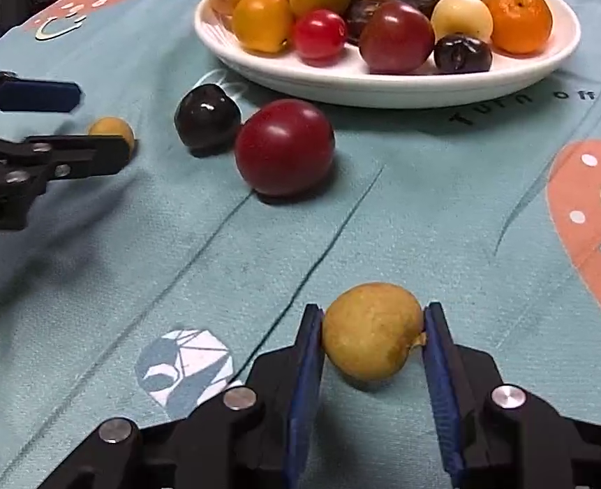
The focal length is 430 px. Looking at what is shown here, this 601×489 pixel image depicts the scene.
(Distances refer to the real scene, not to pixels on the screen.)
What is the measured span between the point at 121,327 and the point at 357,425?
0.299 feet

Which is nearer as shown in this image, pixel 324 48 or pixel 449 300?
pixel 449 300

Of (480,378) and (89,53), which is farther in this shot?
(89,53)

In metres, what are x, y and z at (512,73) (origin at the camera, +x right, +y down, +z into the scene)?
(0.092, -0.076, 0.162)

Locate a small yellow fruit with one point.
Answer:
[110,131]

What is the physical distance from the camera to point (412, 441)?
0.115 meters

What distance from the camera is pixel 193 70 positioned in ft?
0.846

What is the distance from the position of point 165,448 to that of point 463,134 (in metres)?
0.181

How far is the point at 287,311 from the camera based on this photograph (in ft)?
0.485

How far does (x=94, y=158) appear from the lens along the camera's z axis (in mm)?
171

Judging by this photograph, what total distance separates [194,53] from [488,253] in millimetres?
236

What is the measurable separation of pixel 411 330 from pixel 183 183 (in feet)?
0.422

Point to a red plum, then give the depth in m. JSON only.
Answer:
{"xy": [283, 157], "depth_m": 0.159}

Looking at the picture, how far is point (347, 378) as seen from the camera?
13.0 centimetres

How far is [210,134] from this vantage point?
0.194 meters

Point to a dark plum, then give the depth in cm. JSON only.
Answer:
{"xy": [206, 119], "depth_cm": 19.2}

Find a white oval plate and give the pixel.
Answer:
[562, 46]

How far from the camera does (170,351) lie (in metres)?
0.143

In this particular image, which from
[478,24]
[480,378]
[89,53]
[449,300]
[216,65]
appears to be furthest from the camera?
[89,53]

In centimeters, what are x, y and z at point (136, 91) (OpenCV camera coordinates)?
(-10.8, -9.4, 24.8)

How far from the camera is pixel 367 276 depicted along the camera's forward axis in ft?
0.494
